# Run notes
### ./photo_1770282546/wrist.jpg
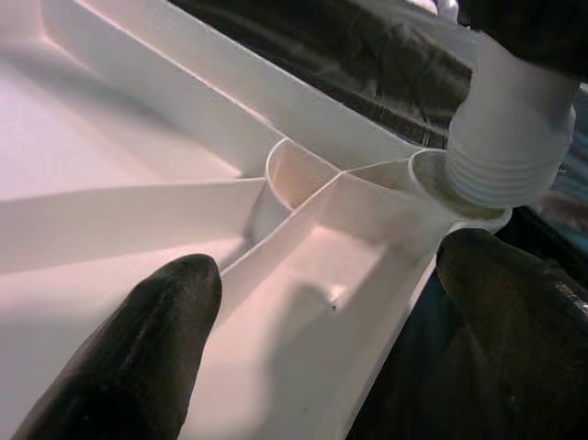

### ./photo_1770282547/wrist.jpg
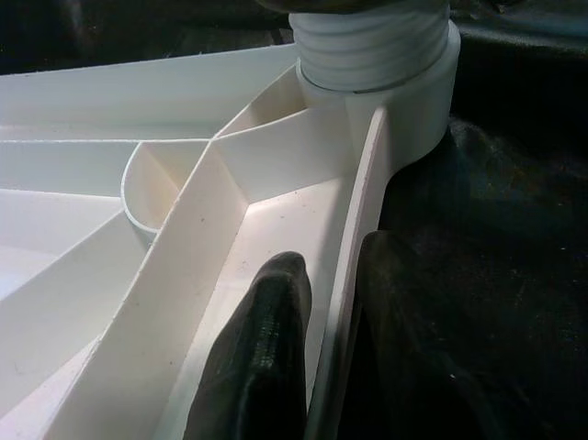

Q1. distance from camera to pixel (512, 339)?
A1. 0.096 metres or so.

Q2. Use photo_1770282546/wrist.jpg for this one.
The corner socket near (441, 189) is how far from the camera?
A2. 0.171 metres or so.

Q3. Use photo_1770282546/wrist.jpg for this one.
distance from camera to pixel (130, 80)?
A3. Its depth is about 0.217 metres.

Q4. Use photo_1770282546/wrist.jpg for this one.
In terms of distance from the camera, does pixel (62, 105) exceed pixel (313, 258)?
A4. yes

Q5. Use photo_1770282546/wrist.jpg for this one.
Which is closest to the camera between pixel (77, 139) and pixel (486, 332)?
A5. Going with pixel (486, 332).

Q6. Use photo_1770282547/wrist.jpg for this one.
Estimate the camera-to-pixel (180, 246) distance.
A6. I'd say 0.126 metres.

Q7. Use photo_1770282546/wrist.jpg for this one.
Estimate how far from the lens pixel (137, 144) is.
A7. About 0.193 metres from the camera.

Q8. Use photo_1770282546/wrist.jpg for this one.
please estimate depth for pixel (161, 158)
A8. Depth: 0.190 metres.

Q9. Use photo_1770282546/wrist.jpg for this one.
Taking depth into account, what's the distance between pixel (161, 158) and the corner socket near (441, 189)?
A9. Looks like 0.139 metres.

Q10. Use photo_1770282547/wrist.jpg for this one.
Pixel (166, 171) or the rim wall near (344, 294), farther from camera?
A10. I'd go with pixel (166, 171).

